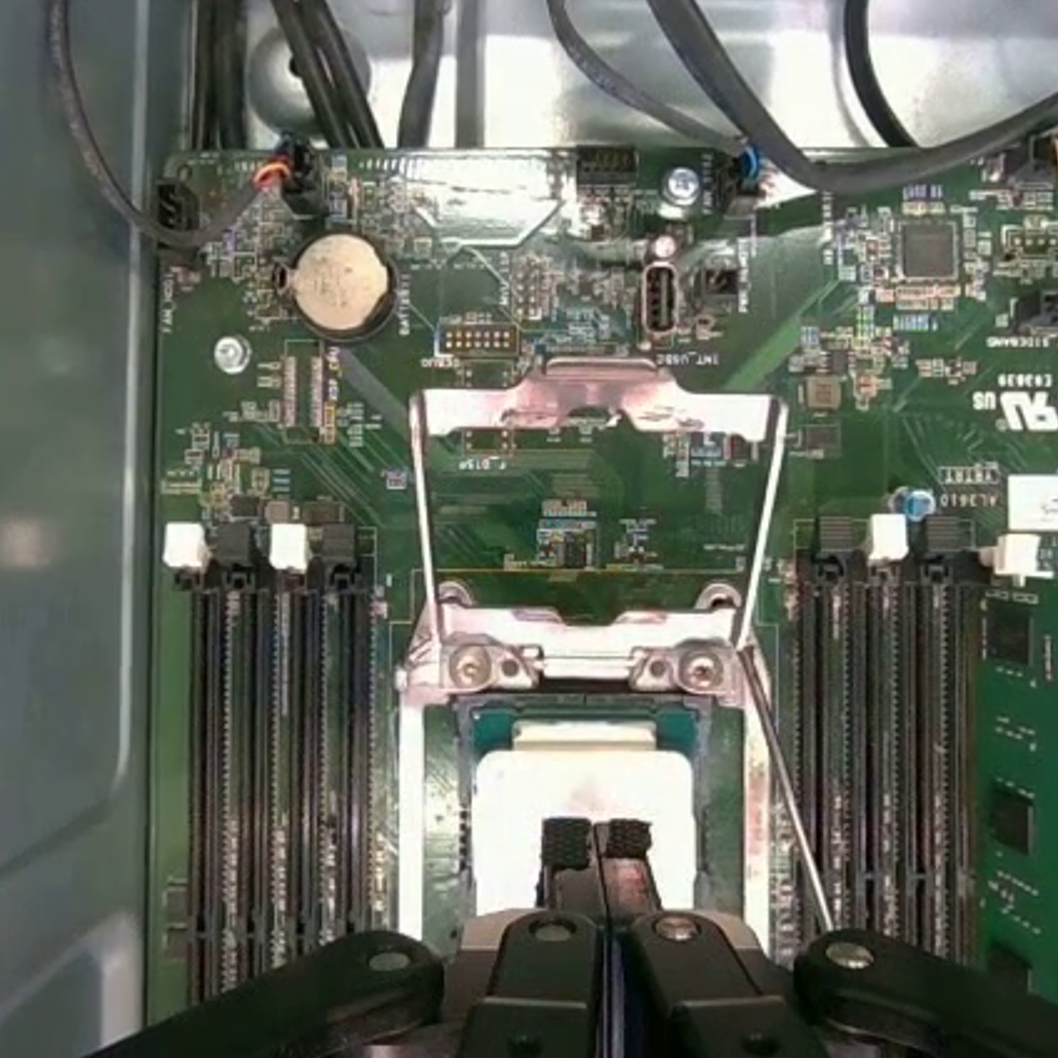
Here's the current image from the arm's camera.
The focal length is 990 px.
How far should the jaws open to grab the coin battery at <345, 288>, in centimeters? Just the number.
2.3

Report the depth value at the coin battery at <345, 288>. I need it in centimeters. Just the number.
20.2

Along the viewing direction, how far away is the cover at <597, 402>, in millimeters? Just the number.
199

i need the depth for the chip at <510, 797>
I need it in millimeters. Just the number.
195

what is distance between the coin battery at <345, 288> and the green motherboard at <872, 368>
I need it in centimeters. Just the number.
11.0

